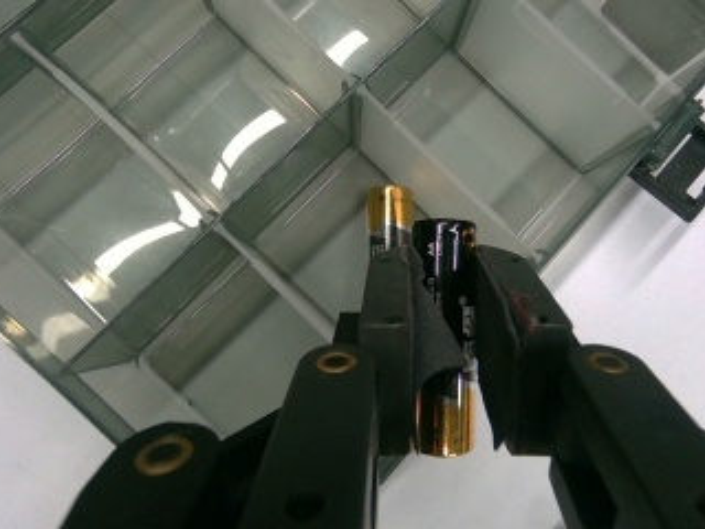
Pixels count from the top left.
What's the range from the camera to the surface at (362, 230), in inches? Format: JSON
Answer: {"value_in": 6.1}
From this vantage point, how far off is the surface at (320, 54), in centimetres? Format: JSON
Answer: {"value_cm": 11.8}
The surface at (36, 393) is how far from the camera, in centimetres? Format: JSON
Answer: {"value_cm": 15.0}
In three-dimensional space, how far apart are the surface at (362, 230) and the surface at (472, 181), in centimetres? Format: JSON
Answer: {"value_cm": 4.0}
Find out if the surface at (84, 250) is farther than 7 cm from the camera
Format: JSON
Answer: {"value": true}
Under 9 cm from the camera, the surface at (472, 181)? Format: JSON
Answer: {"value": false}
